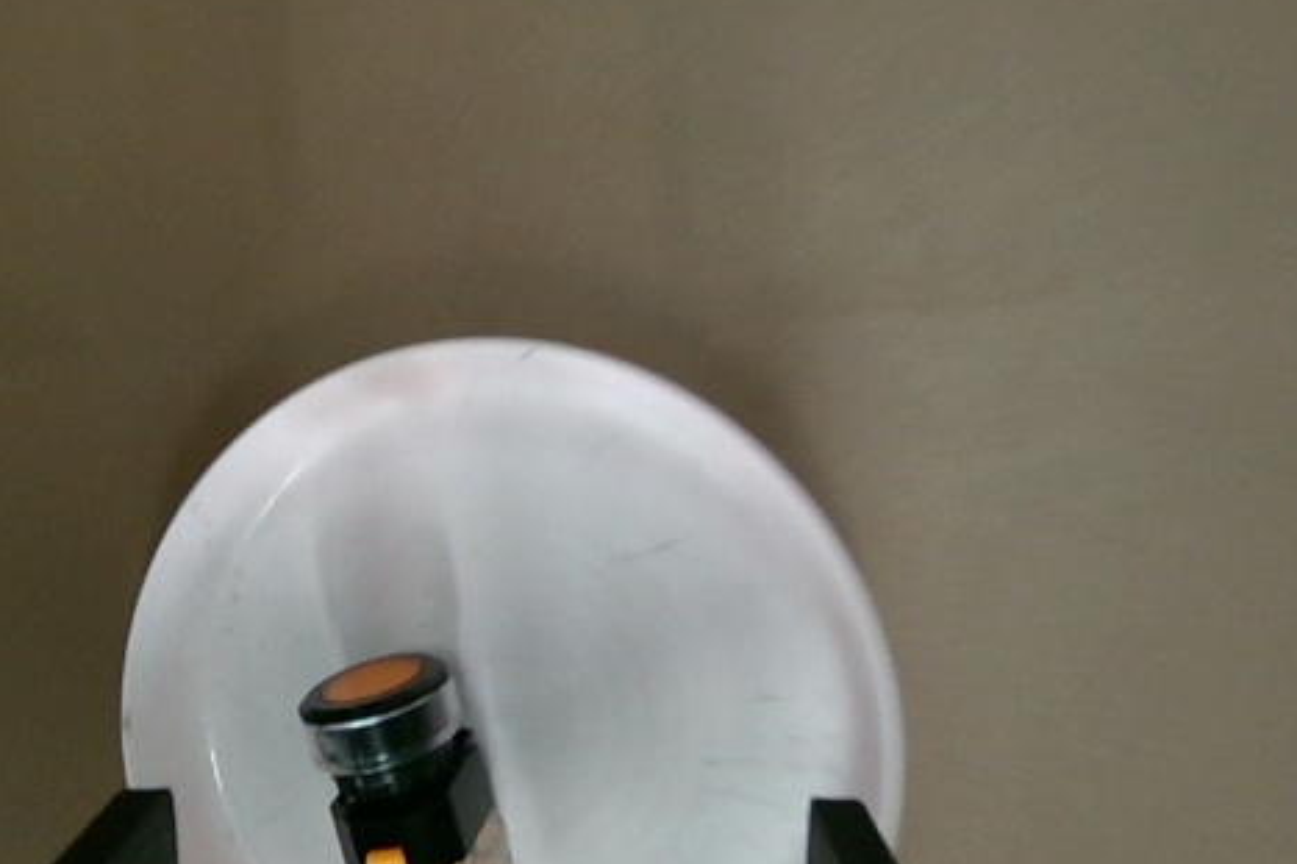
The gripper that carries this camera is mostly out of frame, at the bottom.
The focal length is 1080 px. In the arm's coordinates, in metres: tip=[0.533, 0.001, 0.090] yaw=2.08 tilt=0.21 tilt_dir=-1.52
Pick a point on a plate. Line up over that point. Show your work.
Plate: pixel (526, 509)
Where the gripper would land: (600, 670)
Offset right in the picture ≈ -0.017 m
Offset up in the picture ≈ 0.039 m
Picture right, in the arm's axes = (cos(yaw), sin(yaw)) = (cos(2.08), sin(2.08)) = (-0.487, 0.873)
Picture up, in the arm's axes = (-sin(yaw), cos(yaw)) = (-0.873, -0.487)
Move = offset right × picture right + offset up × picture up = -0.017 × (-0.487, 0.873) + 0.039 × (-0.873, -0.487) = (-0.026, -0.034) m
New position = tip + move = (0.533, 0.001) + (-0.026, -0.034) = (0.507, -0.033) m
Length of the move = √((-0.026)² + (-0.034)²) = 0.043 m
Lined up to begin with (within 0.02 m)? 0.043 ≥ 0.02, so no
